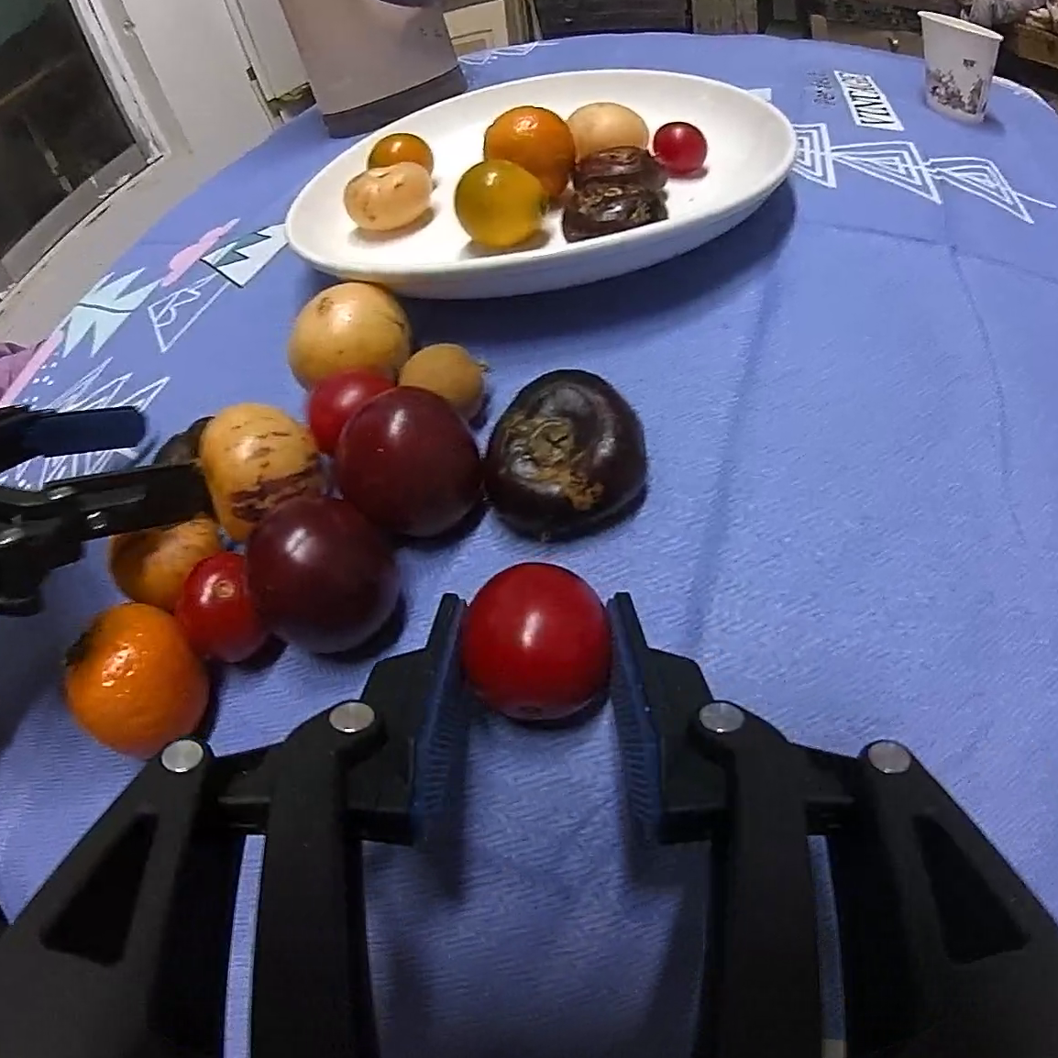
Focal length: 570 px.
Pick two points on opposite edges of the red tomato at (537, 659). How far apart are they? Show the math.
Physical size: about 3.2 cm
Endpoints: (537, 563), (537, 721)
Size in pixels = 721 - 563 = 158 px
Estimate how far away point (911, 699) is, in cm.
9.9
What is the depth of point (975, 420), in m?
0.14
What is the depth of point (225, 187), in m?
0.47
